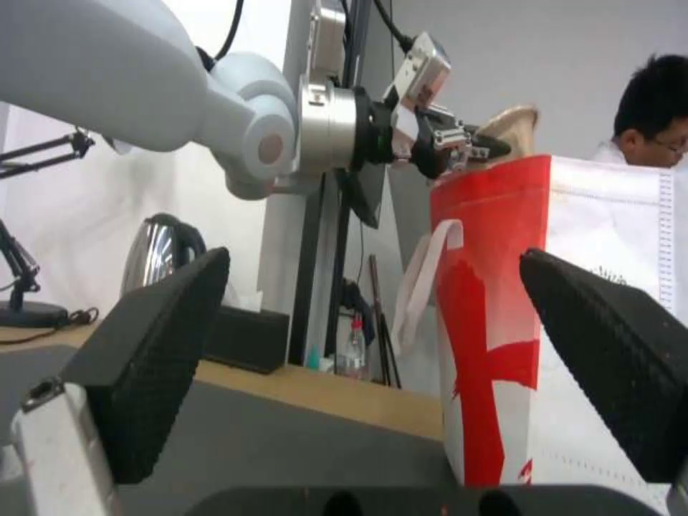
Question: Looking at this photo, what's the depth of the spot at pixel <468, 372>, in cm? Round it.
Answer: 34

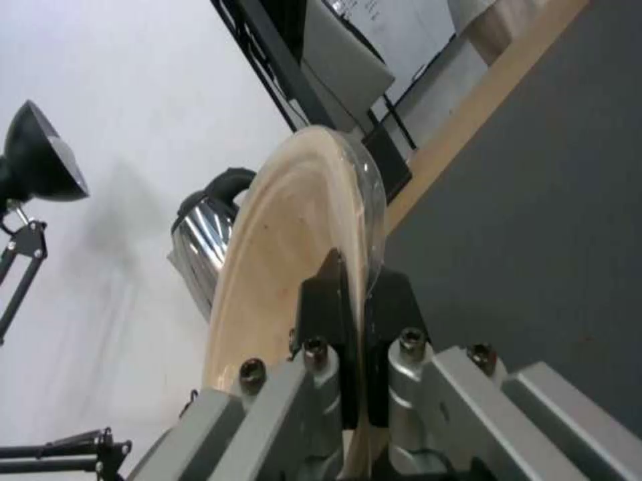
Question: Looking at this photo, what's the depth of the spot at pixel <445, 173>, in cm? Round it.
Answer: 44

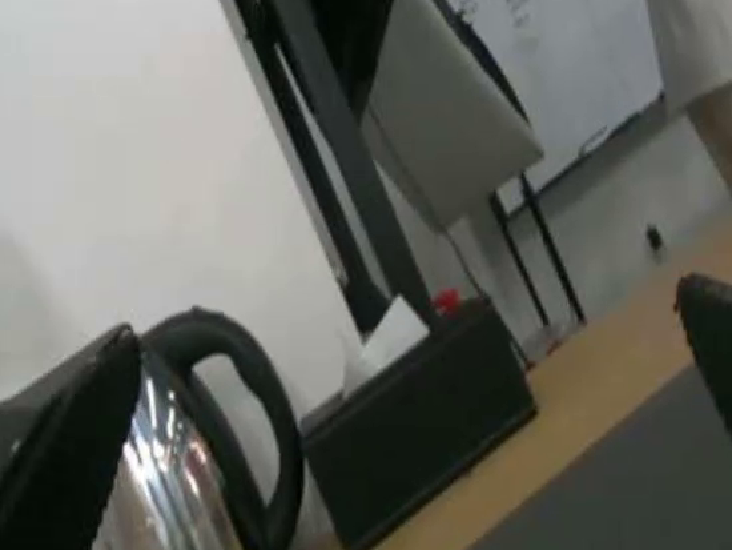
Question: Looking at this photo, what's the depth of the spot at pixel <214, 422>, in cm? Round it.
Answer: 60

